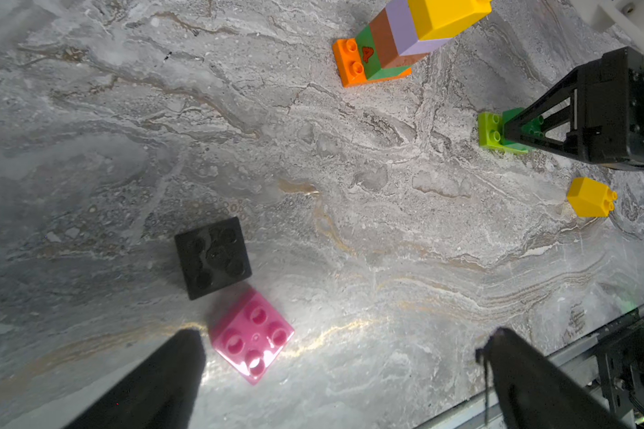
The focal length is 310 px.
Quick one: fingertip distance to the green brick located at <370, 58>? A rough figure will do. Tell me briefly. Roughly 179 mm.
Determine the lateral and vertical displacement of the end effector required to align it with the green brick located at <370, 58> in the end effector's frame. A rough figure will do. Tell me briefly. It's 17 mm to the right and 57 mm up.
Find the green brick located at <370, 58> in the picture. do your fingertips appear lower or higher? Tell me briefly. In the picture, the fingertips appear lower than the green brick located at <370, 58>.
